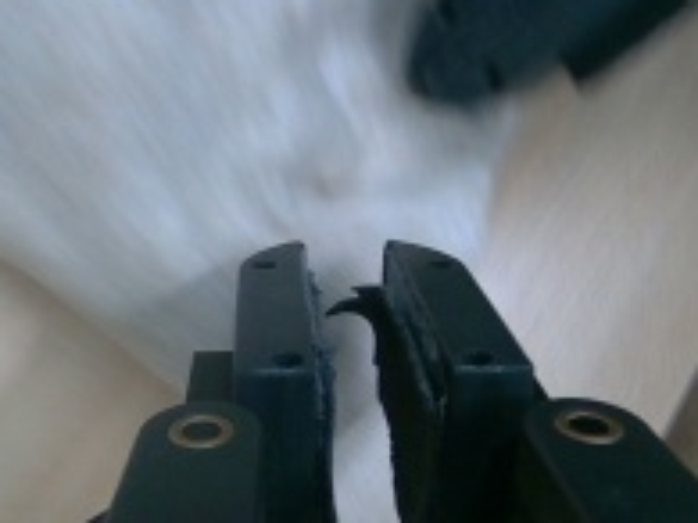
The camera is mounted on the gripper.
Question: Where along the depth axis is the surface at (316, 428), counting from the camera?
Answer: 0.077 meters.

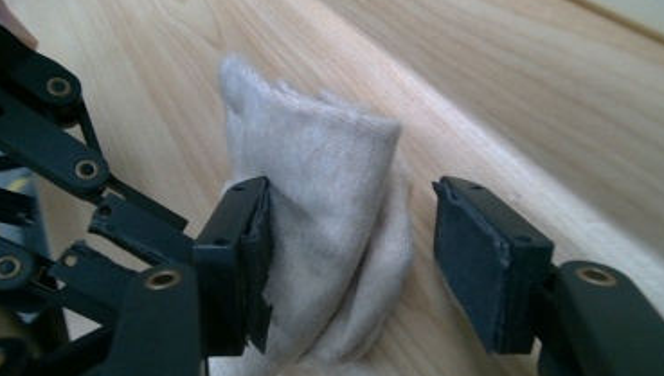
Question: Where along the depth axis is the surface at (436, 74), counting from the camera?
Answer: 0.127 meters.

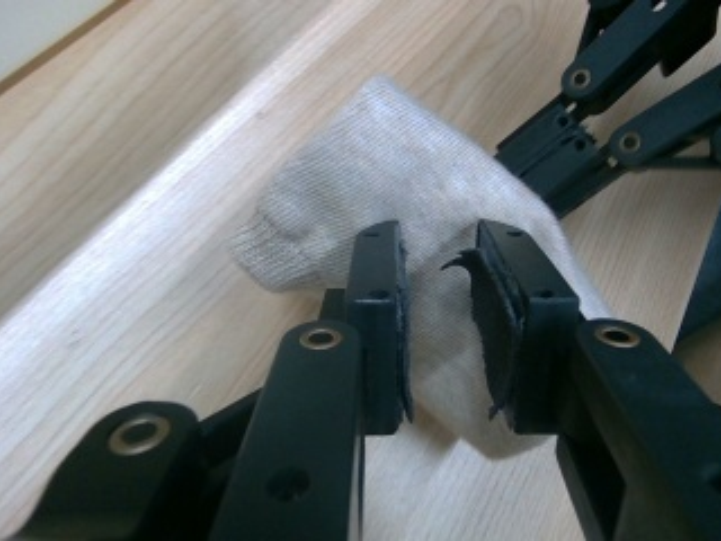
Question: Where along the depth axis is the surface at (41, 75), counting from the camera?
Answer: 0.145 meters.

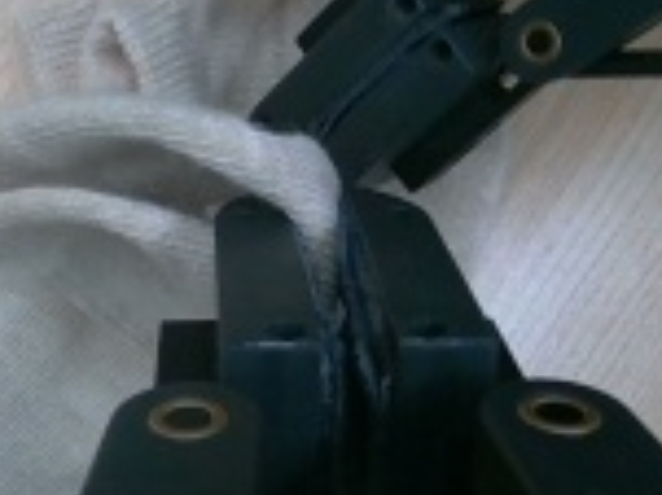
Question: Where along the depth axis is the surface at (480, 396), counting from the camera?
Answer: 0.077 meters.

